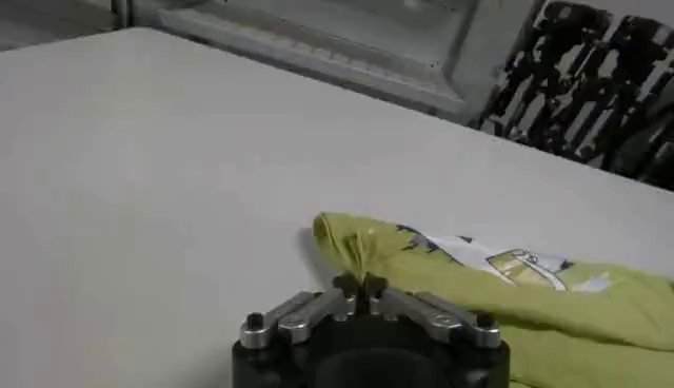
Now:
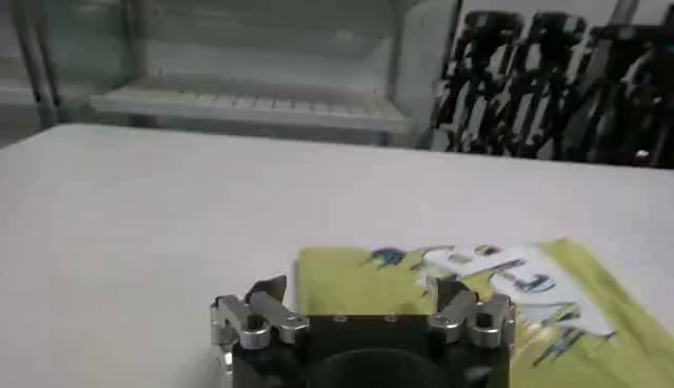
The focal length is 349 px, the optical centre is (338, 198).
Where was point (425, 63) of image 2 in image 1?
[494, 46]
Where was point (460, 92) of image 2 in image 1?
[520, 85]
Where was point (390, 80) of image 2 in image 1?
[451, 58]
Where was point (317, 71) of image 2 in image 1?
[380, 32]
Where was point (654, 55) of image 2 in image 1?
out of view
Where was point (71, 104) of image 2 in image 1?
[142, 14]
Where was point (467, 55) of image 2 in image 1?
[538, 47]
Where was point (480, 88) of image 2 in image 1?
[543, 84]
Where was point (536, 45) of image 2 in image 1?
[615, 52]
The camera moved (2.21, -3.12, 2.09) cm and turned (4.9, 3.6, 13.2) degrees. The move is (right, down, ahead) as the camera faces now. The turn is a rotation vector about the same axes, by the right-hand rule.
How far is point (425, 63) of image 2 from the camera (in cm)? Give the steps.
Same point in image 1: (494, 46)
Lens distortion: small
Without the rotation = (494, 46) rotated by (-4.9, -3.6, -13.2) degrees = (431, 56)
Shift in y = 56 - 63 = -7 px, too small to triangulate
Estimated depth ≈ 99.5 cm
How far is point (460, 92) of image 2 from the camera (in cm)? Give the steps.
Same point in image 1: (520, 85)
Lens distortion: small
Without the rotation = (520, 85) rotated by (-4.9, -3.6, -13.2) degrees = (463, 86)
Shift in y = 86 - 92 = -6 px, too small to triangulate
Estimated depth ≈ 120.8 cm
